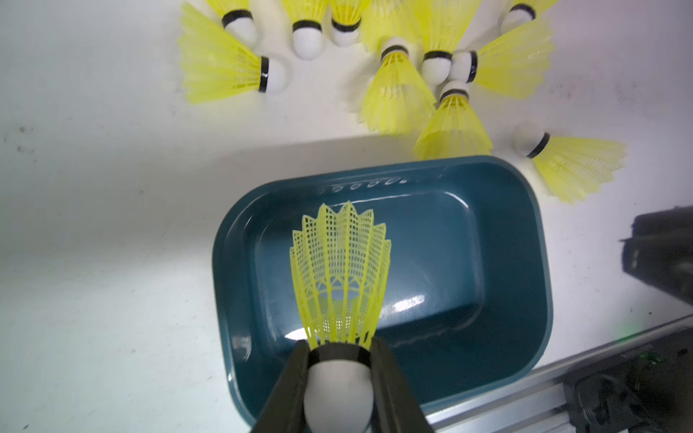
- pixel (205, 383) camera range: 20.8 centimetres
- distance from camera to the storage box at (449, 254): 24.4 centimetres
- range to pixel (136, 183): 20.3 centimetres
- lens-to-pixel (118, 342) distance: 19.9 centimetres
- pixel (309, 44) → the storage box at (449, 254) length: 22.4 centimetres
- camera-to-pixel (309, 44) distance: 20.8 centimetres
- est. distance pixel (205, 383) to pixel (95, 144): 20.9 centimetres
